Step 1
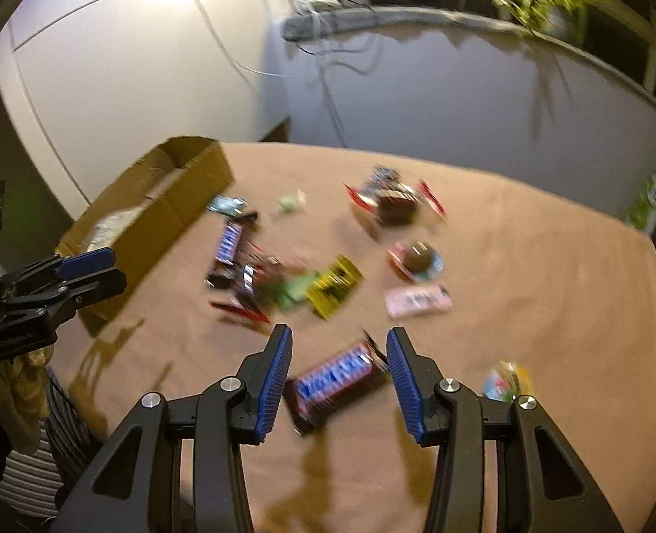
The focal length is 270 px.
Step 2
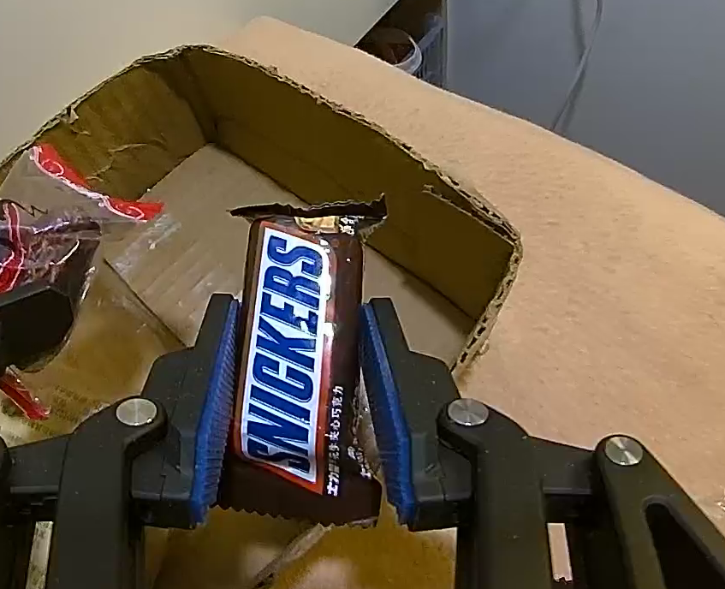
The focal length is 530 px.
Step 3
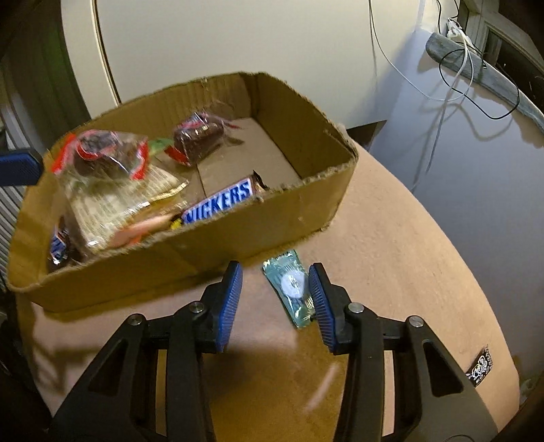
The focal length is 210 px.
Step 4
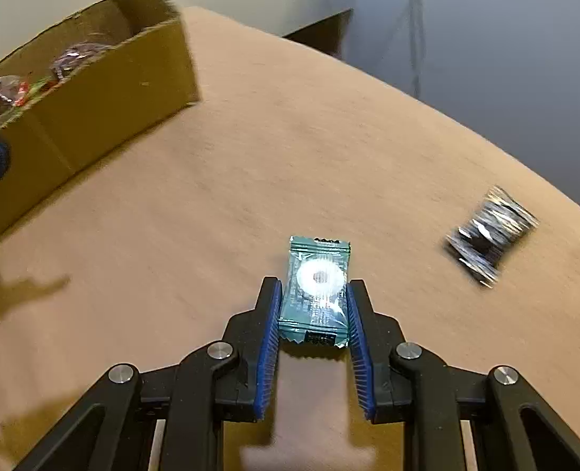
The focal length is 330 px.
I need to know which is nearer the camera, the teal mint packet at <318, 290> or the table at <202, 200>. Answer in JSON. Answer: {"result": "teal mint packet"}
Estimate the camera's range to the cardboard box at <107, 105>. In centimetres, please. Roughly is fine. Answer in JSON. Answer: {"result_cm": 16}
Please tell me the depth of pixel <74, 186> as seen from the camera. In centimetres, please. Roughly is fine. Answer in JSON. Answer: {"result_cm": 17}
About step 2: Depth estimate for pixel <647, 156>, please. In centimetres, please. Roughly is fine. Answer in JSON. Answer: {"result_cm": 64}
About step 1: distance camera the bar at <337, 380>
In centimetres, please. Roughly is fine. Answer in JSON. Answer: {"result_cm": 16}
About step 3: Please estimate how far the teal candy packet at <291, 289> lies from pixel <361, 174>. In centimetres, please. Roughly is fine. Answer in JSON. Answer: {"result_cm": 12}
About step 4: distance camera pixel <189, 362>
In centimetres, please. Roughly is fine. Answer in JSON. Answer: {"result_cm": 8}
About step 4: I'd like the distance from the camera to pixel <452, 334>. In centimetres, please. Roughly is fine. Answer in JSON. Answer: {"result_cm": 11}
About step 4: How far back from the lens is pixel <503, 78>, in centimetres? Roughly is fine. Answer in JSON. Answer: {"result_cm": 41}
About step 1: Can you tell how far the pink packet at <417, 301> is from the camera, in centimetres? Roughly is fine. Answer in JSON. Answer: {"result_cm": 20}
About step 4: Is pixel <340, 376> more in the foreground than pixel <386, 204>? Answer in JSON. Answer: {"result": true}
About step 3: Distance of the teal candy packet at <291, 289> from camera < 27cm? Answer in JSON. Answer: {"result": true}
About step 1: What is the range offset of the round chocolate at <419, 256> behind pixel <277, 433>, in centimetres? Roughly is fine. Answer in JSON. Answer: {"result_cm": 5}
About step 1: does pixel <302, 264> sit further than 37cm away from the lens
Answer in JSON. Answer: {"result": false}
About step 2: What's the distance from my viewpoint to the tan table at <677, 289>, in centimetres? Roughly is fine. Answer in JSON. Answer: {"result_cm": 19}
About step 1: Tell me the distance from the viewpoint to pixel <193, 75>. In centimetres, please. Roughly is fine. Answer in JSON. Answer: {"result_cm": 41}
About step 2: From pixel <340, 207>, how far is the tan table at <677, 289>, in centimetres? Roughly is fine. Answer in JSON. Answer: {"result_cm": 15}
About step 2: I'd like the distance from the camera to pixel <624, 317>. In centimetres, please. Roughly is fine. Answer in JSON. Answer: {"result_cm": 19}
